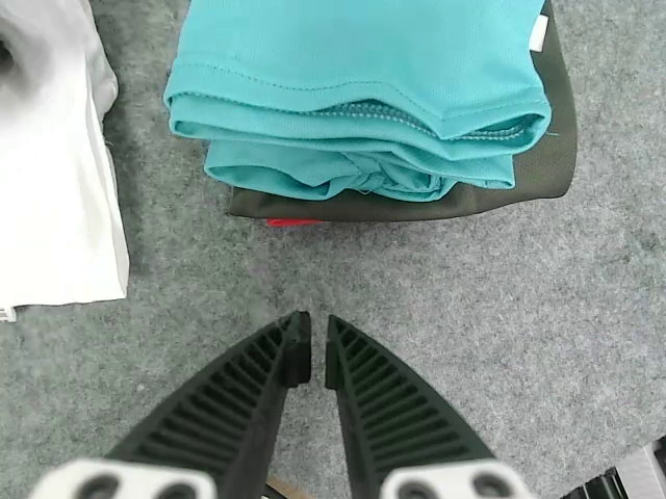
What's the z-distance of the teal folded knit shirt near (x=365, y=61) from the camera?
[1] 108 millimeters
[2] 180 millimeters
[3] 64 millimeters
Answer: [2]
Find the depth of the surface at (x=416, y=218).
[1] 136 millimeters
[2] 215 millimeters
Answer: [2]
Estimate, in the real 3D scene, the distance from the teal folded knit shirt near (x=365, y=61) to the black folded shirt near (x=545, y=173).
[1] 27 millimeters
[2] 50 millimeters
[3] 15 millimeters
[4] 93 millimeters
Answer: [4]
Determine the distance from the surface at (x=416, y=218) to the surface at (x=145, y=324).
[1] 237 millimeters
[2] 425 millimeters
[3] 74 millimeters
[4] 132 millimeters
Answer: [4]
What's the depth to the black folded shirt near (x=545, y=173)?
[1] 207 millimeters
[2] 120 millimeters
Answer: [1]
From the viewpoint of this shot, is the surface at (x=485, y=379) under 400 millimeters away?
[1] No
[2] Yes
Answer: [2]
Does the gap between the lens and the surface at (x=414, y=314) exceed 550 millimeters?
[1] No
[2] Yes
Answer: [1]
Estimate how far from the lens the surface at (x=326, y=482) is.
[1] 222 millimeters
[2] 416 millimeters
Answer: [1]
